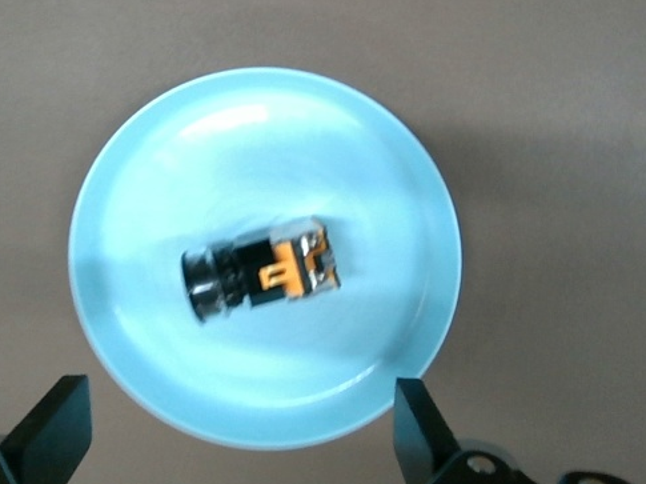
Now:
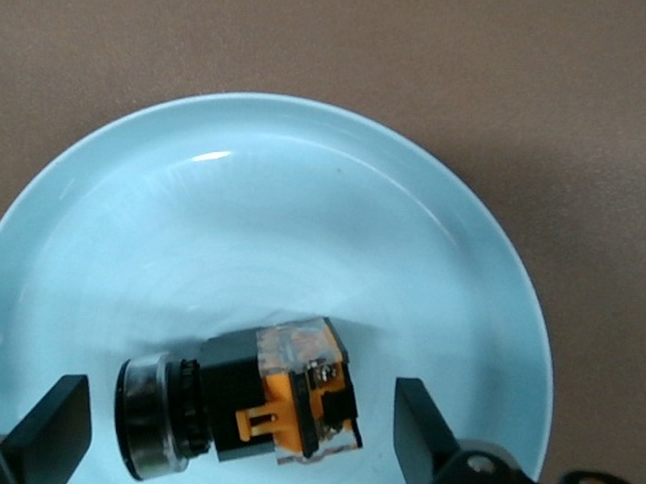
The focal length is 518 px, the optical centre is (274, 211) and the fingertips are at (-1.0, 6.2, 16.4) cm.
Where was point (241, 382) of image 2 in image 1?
[260, 254]
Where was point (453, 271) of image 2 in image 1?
[397, 183]
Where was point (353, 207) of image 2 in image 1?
[332, 144]
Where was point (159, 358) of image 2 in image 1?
[206, 247]
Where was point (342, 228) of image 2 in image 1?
[324, 158]
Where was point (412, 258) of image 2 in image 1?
[371, 176]
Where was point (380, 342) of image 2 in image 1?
[350, 229]
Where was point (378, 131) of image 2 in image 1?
[349, 93]
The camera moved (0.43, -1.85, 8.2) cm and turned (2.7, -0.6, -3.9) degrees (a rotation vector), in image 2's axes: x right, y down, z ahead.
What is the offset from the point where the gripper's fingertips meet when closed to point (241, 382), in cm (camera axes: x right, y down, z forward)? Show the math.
In image 1: (260, 254)
Lens distortion: small
With the camera's turn undone = (260, 254) rotated by (-2.7, 0.6, 3.9) degrees = (262, 278)
Parallax in y = 278 - 382 = -104 px
Pixels from centre = 278 - 211 = 67 px
Depth = (focal length × move down - pixels from centre × move ahead) / parallax = (518 × (-1.85) - 67 × 8.2) / (-104) = (-958.3 - 549.4) / (-104) = -1507.7 / (-104) = 14.5 cm
Right of the camera = (x - centre x) × depth / focal length = (241 - 274) × 14.5 / 518 = -0.9 cm
Down from the camera = (y - centre y) × depth / focal length = (382 - 211) × 14.5 / 518 = 4.8 cm
From the fingertips = (right, down, depth) - fingertips = (-0.9, 4.8, 14.5) - (-1.0, 6.2, 16.4) = (0.1, -1.4, -1.9) cm
Would closing now pinch that exact spot? maybe
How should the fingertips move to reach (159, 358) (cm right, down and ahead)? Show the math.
In image 1: (206, 247)
Lens distortion: small
With the camera's turn undone = (206, 247) rotated by (-2.7, 0.6, 3.9) degrees = (208, 267)
Parallax in y = 267 - 358 = -91 px
Pixels from centre = 267 - 211 = 56 px
Depth = (focal length × move down - pixels from centre × move ahead) / parallax = (518 × (-1.85) - 56 × 8.2) / (-91) = (-958.3 - 459.2) / (-91) = -1417.5 / (-91) = 15.6 cm
Right of the camera = (x - centre x) × depth / focal length = (159 - 274) × 15.6 / 518 = -3.5 cm
Down from the camera = (y - centre y) × depth / focal length = (358 - 211) × 15.6 / 518 = 4.4 cm
From the fingertips = (right, down, depth) - fingertips = (-3.5, 4.4, 15.6) - (-1.0, 6.2, 16.4) = (-2.5, -1.8, -0.8) cm
Would closing now pinch that exact spot? no
